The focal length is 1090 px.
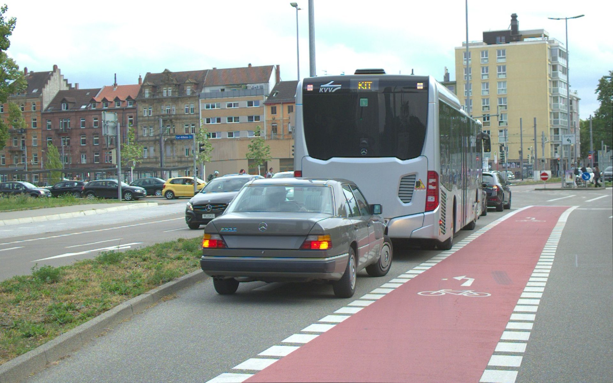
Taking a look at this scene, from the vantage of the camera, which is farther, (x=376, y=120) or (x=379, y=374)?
(x=376, y=120)

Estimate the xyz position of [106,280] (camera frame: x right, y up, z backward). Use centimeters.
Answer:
(-263, -122, -1456)

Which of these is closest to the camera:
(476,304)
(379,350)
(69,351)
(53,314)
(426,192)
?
(69,351)

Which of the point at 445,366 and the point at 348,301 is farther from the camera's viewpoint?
the point at 348,301

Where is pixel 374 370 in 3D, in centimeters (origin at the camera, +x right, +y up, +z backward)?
(54, -140, -842)

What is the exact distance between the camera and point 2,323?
34.6 feet

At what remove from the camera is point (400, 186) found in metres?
18.4

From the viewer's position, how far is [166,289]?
13077mm

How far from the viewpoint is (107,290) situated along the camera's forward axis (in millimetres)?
12957

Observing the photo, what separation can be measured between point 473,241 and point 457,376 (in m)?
15.9

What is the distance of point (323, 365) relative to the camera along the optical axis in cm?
869

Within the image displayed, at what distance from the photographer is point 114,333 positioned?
10.3 metres

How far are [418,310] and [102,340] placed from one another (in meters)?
3.84

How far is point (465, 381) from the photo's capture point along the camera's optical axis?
7945 mm

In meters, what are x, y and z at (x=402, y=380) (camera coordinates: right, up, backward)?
(0.72, -1.41, -8.05)

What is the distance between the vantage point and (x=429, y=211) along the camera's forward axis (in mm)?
18356

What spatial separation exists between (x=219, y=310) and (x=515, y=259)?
8679mm

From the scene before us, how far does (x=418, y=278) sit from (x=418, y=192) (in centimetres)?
289

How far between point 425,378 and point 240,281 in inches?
211

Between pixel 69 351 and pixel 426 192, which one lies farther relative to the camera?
pixel 426 192

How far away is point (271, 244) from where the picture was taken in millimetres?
12296

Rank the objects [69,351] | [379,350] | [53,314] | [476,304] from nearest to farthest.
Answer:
[69,351], [379,350], [53,314], [476,304]

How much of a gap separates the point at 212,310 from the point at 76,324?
6.91 feet
